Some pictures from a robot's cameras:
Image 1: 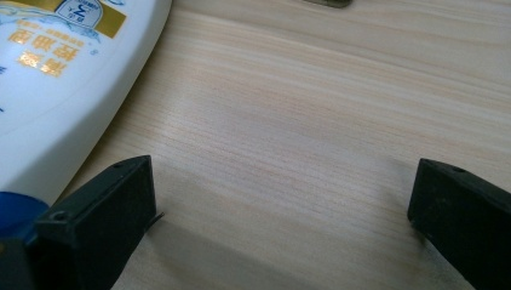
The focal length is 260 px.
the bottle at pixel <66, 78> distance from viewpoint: 88 millimeters
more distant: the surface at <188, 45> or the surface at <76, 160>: the surface at <188, 45>
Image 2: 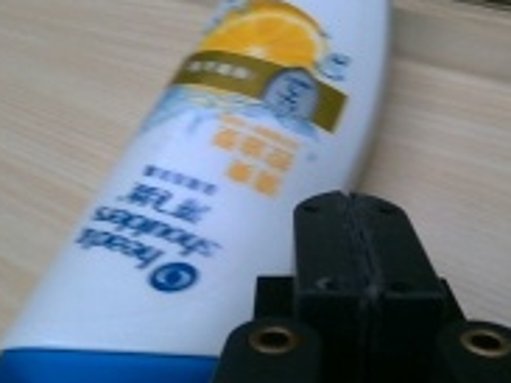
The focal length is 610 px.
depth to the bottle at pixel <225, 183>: 144 millimeters
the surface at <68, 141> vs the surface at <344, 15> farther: the surface at <68, 141>
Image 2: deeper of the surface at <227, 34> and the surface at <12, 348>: the surface at <227, 34>
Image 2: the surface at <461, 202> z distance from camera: 166 millimeters
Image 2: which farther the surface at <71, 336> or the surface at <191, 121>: the surface at <191, 121>
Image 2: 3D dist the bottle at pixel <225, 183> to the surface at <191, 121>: 21 millimeters
